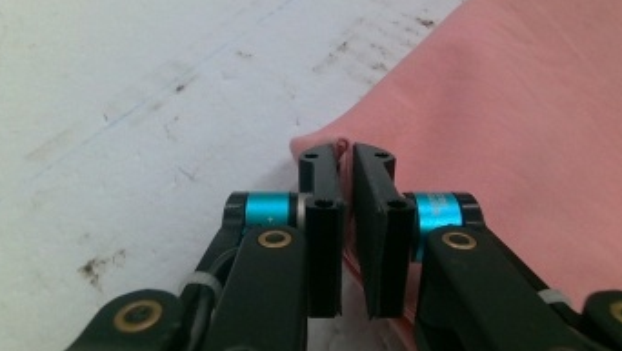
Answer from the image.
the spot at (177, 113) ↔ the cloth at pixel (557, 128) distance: 155 millimetres
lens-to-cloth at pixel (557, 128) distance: 166 millimetres
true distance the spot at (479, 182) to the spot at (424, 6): 115 millimetres
